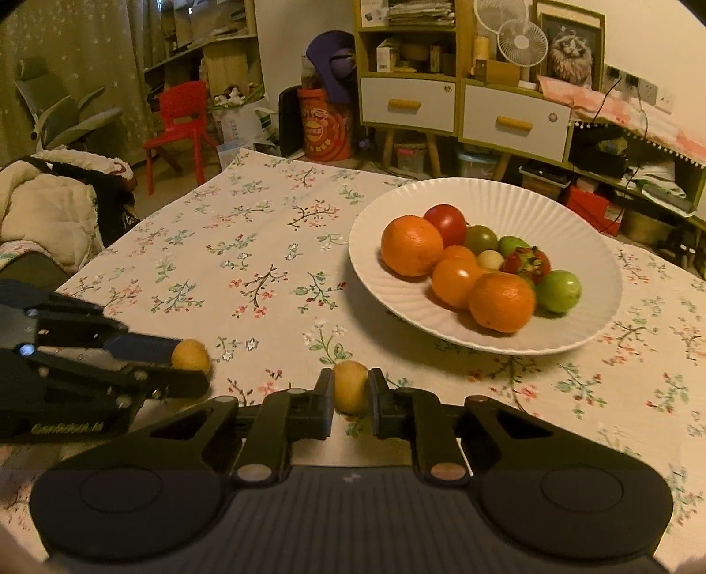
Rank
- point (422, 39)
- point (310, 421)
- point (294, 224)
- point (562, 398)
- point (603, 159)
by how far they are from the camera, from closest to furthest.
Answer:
point (310, 421) < point (562, 398) < point (294, 224) < point (603, 159) < point (422, 39)

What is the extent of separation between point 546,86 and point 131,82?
6.141 ft

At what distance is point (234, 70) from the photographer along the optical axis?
1.147 m

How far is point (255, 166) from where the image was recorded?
1.221 feet

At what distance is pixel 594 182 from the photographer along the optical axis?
2.206 ft

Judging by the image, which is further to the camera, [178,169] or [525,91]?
[178,169]

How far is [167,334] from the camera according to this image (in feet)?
0.606

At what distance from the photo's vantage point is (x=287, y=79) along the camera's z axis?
1160 millimetres

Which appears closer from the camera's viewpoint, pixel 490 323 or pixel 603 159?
pixel 490 323

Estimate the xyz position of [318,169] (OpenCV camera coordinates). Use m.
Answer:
(-0.036, -0.144, 0.340)

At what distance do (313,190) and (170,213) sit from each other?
0.530 feet

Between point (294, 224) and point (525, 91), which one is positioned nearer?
point (294, 224)

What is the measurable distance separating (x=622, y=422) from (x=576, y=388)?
0.110ft

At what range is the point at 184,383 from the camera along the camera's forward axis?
132 millimetres

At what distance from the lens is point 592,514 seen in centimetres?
3.5

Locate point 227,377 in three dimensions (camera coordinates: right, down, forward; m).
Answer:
(-0.065, 0.040, 0.160)

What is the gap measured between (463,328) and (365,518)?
0.113 metres

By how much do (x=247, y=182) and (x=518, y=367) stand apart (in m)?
0.331

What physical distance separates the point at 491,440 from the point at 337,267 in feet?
0.540

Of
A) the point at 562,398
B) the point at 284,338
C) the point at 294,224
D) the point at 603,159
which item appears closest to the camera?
the point at 562,398

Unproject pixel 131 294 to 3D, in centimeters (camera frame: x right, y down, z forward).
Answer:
(-17.2, -0.5, 21.7)

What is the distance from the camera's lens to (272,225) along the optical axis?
0.264m

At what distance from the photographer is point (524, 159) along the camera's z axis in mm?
777
